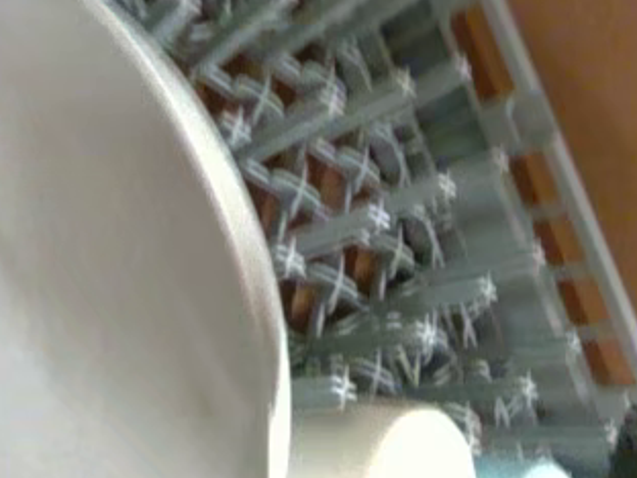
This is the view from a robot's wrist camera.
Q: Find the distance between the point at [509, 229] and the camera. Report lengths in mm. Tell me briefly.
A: The point at [509, 229] has a depth from the camera of 422 millimetres.
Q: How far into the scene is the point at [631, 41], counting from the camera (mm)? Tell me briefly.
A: The z-distance from the camera to the point at [631, 41] is 506 millimetres.
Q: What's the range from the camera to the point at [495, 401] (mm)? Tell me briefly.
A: From where the picture was taken, the point at [495, 401] is about 432 millimetres away.
